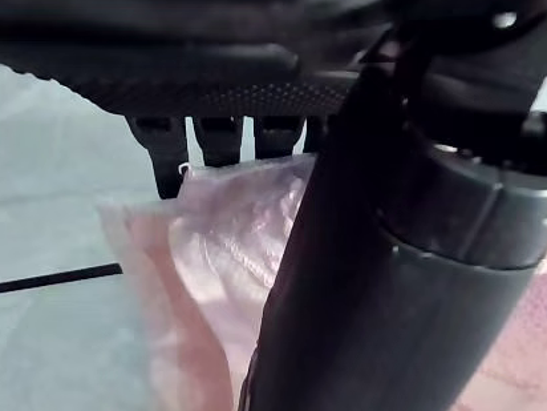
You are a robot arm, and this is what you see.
Which is closer to the camera if you compare the spot at 546,190 and the spot at 214,193?
spot at 546,190
Which is closer to the camera if you compare the spot at 343,170 and the spot at 157,100?
spot at 343,170
Report the depth value at the spot at 287,383. Answer in millimetres. Number only.
61
depth from camera for the spot at 441,282
Answer in millimetres. Number only.
46
Estimate depth: the spot at 311,190. Answer in millimetres. Number only.
56
